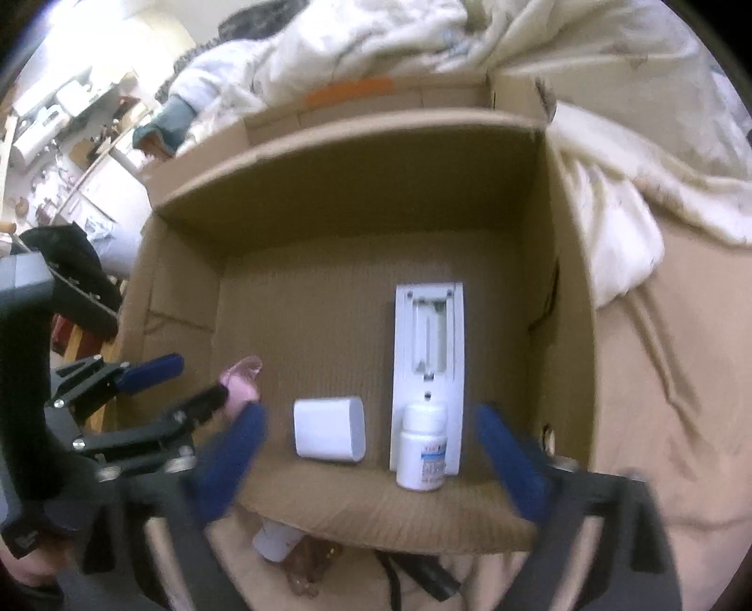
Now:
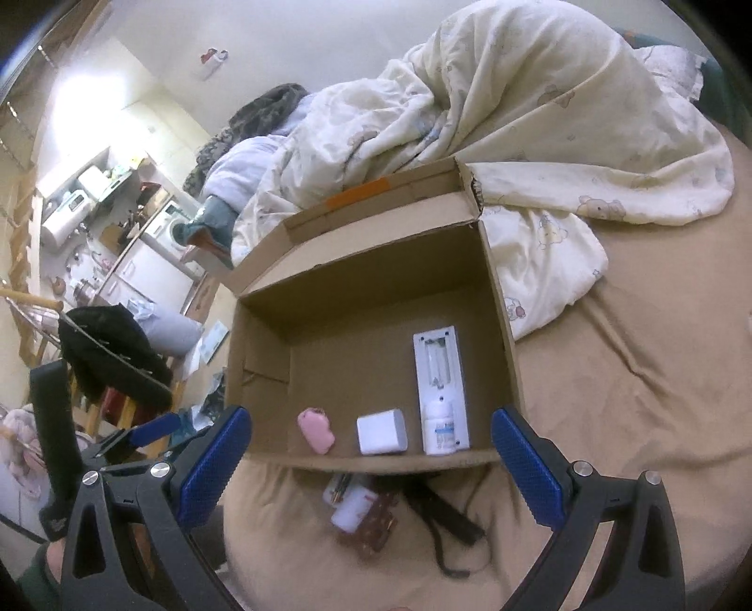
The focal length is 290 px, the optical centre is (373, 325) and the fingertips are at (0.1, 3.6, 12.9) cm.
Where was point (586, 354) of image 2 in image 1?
[625, 363]
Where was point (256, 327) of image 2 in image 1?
[175, 248]
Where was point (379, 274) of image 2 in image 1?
[363, 184]
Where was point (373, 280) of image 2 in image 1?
[353, 193]
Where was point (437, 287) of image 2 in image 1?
[445, 223]
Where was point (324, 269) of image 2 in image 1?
[275, 166]
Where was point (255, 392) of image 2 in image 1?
[163, 343]
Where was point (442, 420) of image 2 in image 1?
[430, 439]
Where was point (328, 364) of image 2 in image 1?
[267, 311]
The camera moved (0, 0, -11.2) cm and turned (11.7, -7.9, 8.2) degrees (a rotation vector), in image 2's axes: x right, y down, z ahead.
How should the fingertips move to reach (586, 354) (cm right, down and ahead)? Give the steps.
Match in image 1: (625, 363)
Lens distortion: too large to triangulate
Depth ≈ 22.8 cm
Right of the camera ≈ 21.0 cm
Down from the camera ≈ 2.8 cm
From the fingertips = (right, down, depth) - fingertips = (21.0, 2.8, 22.8) - (0.1, 3.6, 12.9) = (20.9, -0.8, 9.9) cm
Is that point where the fingertips would close? no
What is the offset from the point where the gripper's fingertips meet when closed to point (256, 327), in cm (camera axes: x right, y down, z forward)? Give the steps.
Match in image 1: (175, 248)
Lens distortion: too large to triangulate
Depth ≈ 34.7 cm
Right of the camera ≈ -14.8 cm
Down from the camera ≈ 0.2 cm
From the fingertips = (right, down, depth) - fingertips = (-14.8, 0.2, 34.7) - (0.1, 3.6, 12.9) = (-14.9, -3.4, 21.8) cm
Is that point where the fingertips would close? no
